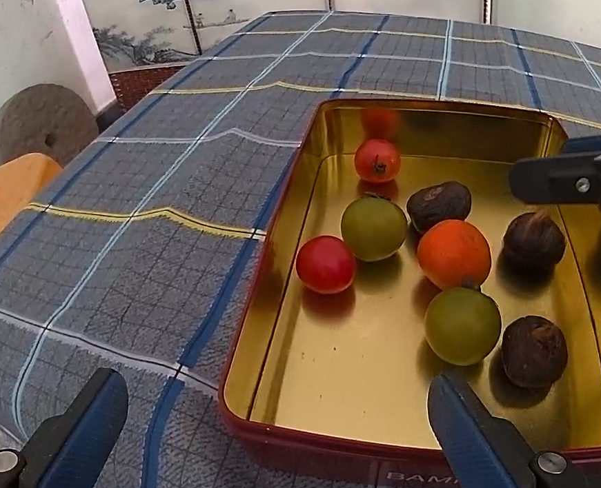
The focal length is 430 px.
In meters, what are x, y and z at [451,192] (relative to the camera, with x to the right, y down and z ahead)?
(0.088, -0.030, 0.235)

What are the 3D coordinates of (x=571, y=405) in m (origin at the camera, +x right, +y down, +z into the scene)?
(0.131, 0.075, 0.162)

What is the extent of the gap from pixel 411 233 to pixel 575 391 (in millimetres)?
134

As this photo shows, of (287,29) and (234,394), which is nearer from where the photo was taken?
(234,394)

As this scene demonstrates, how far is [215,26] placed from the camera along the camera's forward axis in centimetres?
126.6

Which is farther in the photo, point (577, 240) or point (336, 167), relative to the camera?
point (336, 167)

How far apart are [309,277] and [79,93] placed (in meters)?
1.752

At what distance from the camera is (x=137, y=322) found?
223 millimetres

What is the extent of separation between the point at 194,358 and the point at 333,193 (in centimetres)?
14.7

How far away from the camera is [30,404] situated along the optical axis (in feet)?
0.629

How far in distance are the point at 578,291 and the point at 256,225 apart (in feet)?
0.678

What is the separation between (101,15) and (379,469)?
172.9 cm

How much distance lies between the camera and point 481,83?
405 millimetres

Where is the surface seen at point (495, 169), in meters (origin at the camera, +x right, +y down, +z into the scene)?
(0.145, -0.055, 0.289)

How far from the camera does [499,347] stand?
190mm

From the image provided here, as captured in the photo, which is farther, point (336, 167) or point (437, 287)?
point (336, 167)

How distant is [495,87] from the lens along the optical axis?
0.394 metres

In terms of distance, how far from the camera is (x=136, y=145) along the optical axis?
1.253 ft

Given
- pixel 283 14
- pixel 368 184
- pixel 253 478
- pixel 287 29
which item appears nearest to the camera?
pixel 253 478

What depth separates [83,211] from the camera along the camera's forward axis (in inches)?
12.39

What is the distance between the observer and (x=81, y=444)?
0.075 metres

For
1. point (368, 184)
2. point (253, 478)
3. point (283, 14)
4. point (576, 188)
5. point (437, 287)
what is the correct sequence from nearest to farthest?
point (576, 188), point (253, 478), point (437, 287), point (368, 184), point (283, 14)

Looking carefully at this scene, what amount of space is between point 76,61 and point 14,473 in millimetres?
1851
